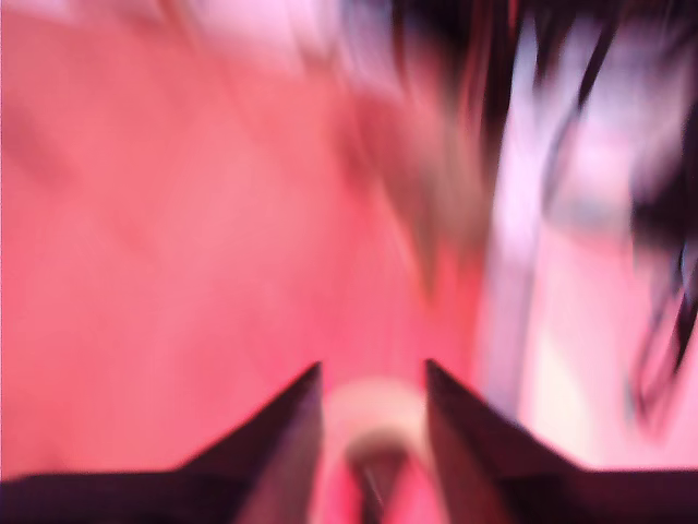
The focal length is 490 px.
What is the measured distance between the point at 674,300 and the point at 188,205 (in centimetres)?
32.3

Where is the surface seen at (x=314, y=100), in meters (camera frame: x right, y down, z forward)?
(-0.024, -0.120, 0.369)

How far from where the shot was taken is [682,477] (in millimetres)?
55

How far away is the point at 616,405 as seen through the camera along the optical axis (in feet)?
0.967

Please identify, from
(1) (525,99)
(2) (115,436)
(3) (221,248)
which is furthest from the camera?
(1) (525,99)

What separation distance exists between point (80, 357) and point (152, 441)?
6.6 centimetres

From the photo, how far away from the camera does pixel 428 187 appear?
0.349m

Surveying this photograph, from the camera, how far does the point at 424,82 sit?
1.255 ft

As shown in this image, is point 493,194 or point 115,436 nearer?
point 115,436

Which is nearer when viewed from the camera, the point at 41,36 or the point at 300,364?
the point at 300,364

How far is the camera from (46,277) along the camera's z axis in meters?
0.305

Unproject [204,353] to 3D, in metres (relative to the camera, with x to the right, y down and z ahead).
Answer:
(-0.085, 0.054, 0.296)

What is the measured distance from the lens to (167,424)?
0.280 m

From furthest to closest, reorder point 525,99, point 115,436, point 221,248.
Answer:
point 525,99 > point 221,248 > point 115,436

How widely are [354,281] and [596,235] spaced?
0.547ft

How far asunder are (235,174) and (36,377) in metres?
0.171

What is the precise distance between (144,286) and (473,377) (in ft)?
0.687

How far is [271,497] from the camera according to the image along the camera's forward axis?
0.088m

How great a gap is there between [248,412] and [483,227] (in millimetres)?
193

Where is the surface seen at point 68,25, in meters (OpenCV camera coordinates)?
(-0.209, -0.178, 0.373)

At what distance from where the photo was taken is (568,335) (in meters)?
0.311

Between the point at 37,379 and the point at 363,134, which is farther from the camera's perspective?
the point at 363,134

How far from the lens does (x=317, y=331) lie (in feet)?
1.004
